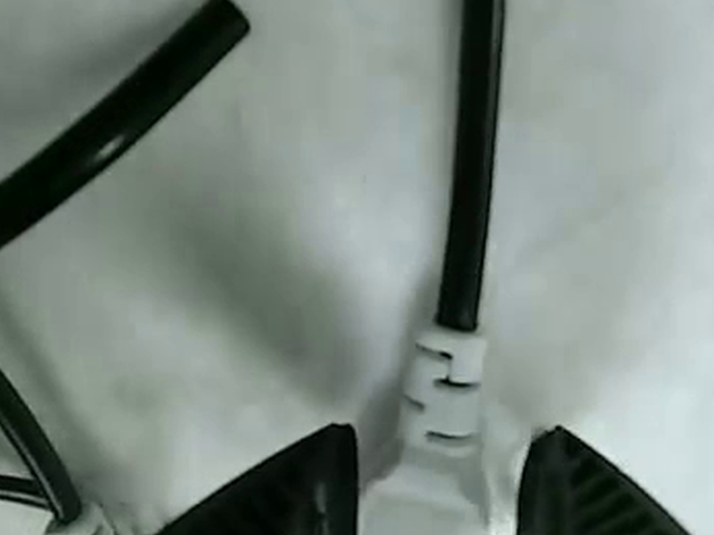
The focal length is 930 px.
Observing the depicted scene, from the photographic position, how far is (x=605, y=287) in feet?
0.374

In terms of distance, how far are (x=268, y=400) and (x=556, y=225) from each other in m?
0.046

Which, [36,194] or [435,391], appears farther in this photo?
[435,391]

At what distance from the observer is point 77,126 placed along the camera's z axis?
101mm

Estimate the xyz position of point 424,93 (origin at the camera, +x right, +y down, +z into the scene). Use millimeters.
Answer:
(8, -20, 107)

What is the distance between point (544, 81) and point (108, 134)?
0.156 ft

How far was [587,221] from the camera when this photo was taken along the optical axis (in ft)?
0.363

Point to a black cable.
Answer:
(466, 91)

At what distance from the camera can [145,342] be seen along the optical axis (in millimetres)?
126

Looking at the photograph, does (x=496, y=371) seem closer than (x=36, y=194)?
No

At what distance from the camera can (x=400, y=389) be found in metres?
0.124

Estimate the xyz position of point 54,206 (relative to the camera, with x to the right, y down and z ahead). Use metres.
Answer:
(-0.032, -0.006, 0.102)

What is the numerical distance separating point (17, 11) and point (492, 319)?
66 mm

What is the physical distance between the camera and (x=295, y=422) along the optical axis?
12.9 centimetres

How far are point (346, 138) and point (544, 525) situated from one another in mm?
52

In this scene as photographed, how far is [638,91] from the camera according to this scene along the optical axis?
4.07 inches

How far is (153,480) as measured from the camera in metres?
0.136
